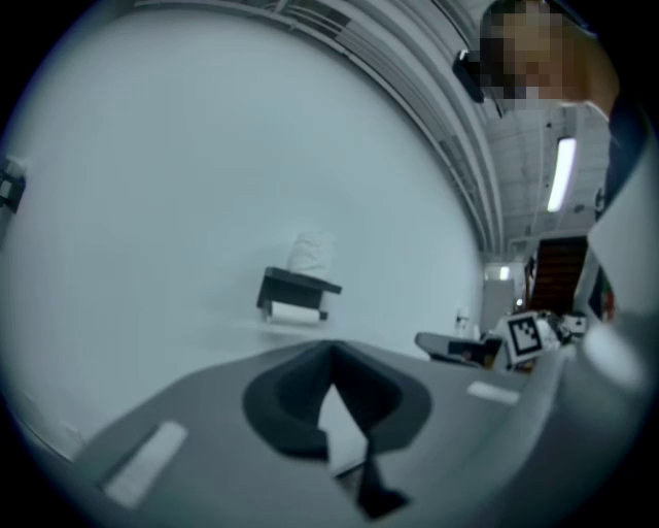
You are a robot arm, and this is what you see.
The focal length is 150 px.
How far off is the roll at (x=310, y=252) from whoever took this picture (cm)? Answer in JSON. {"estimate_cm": 32.8}
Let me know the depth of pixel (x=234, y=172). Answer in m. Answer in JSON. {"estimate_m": 0.326}
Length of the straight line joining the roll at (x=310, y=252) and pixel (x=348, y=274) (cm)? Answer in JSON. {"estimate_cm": 21.8}
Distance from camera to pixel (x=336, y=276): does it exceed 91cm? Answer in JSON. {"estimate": false}
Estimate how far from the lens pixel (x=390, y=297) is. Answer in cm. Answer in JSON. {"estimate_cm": 63.5}
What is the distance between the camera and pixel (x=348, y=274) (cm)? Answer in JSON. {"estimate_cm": 51.1}
